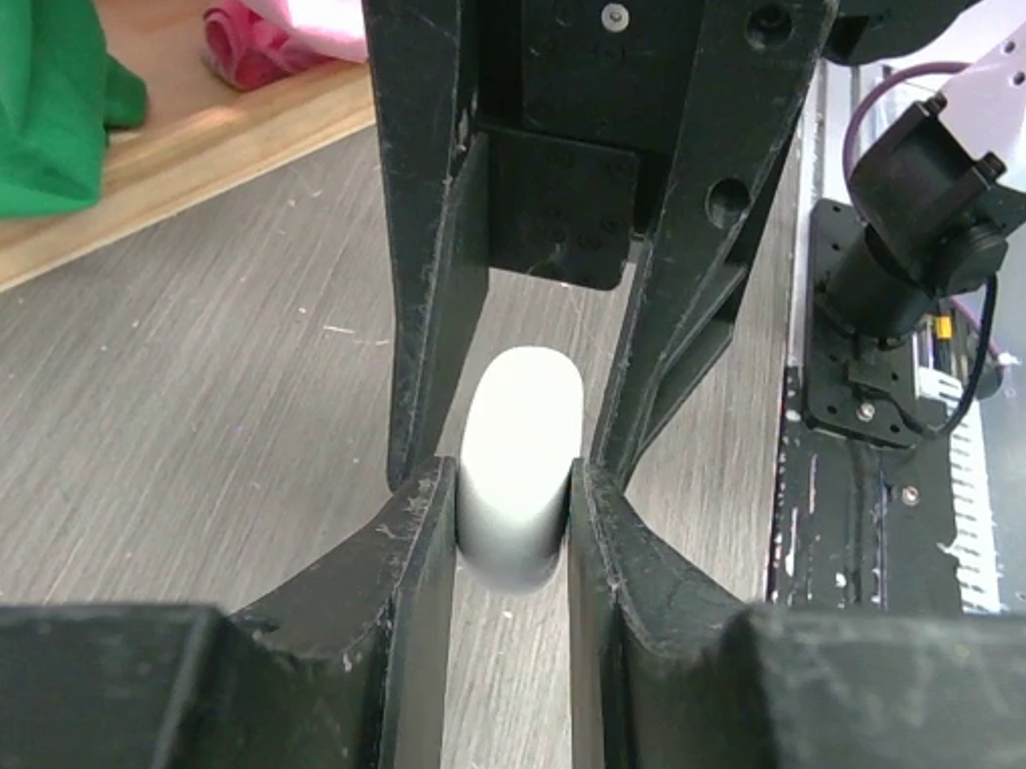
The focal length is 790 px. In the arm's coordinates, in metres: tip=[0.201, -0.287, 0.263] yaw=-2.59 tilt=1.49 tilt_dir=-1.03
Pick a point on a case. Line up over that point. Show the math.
Case: at (520, 465)
Where the gripper would land: (503, 476)
Error right in the image ≈ 0.001 m
Error up in the image ≈ -0.006 m
Image right, in the arm's axes = (cos(yaw), sin(yaw)) = (cos(-2.59), sin(-2.59)) = (-0.852, -0.524)
Image up, in the arm's axes = (-sin(yaw), cos(yaw)) = (0.524, -0.852)
Move = error right * image right + error up * image up = 0.001 * (-0.852, -0.524) + (-0.006) * (0.524, -0.852) = (-0.004, 0.005) m
New position = tip + move = (0.201, -0.287) + (-0.004, 0.005) = (0.197, -0.282) m
Distance to move = sqrt((-0.004)^2 + 0.005^2) = 0.006 m
Lined up before moving (within 0.02 m)? 0.006 < 0.02, so yes
